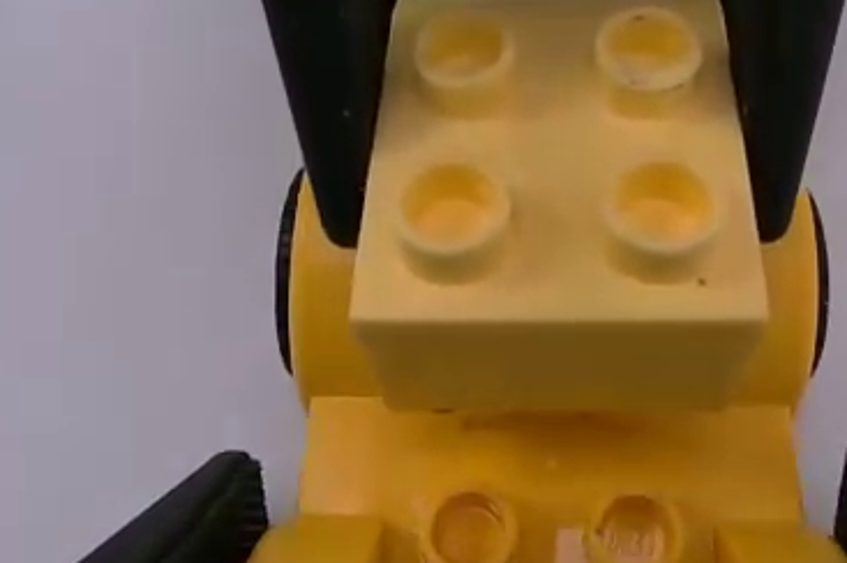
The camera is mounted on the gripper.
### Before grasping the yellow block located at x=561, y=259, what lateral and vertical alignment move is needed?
right by 0.001m, up by 0.035m

